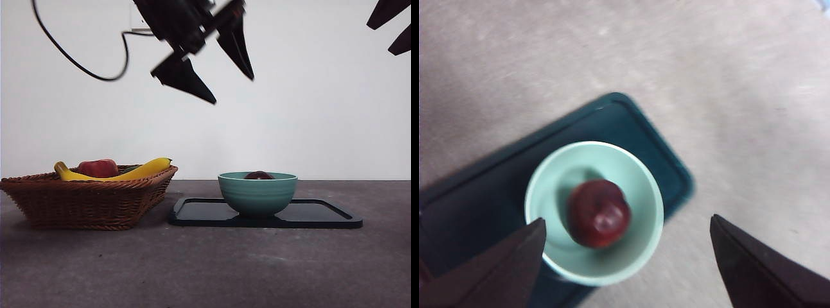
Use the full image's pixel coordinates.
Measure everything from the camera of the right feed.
- Any idea how wide the plum near 600,214 is?
A) 13 cm B) 8 cm C) 6 cm
- C
- What is the distance between the camera and the plum near 600,214?
A) 82 cm B) 148 cm C) 46 cm D) 25 cm
- D
- What's the depth to the green bowl near 640,257?
A) 13 cm B) 3 cm C) 26 cm D) 6 cm
- C
- Give me the range from the camera to the dark tray near 457,212.
A) 108 cm B) 26 cm C) 53 cm D) 218 cm
- B
